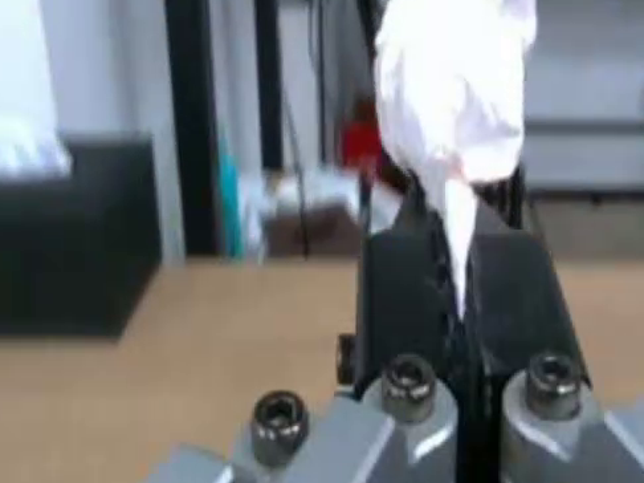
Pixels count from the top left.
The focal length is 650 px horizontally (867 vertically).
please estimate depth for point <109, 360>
51.8 centimeters
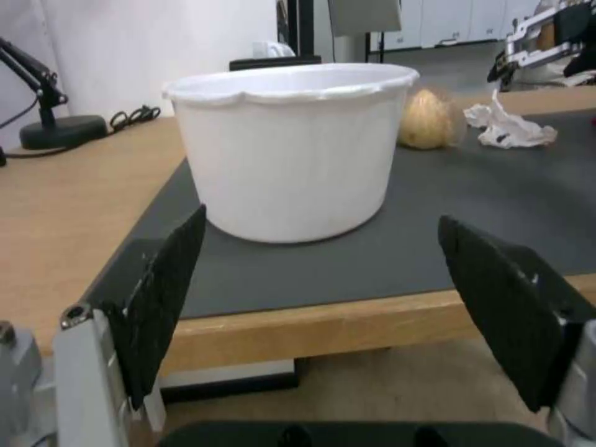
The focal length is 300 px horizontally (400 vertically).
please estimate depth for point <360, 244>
24.0 centimeters
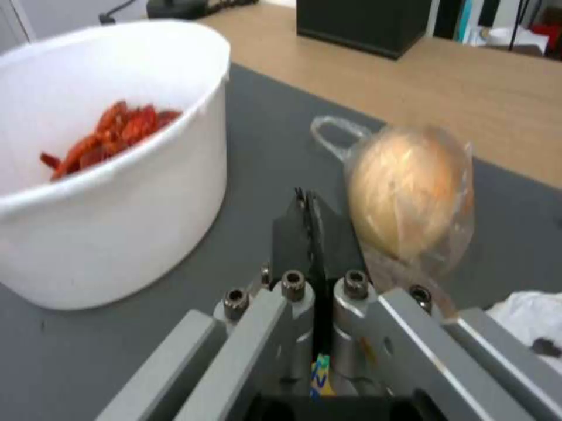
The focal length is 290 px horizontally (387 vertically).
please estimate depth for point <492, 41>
75.0 centimeters
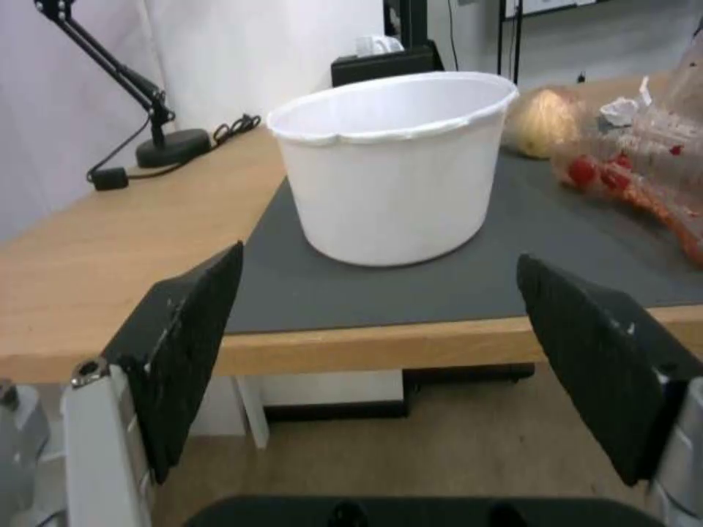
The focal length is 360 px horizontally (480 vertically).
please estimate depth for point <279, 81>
82.4 centimeters
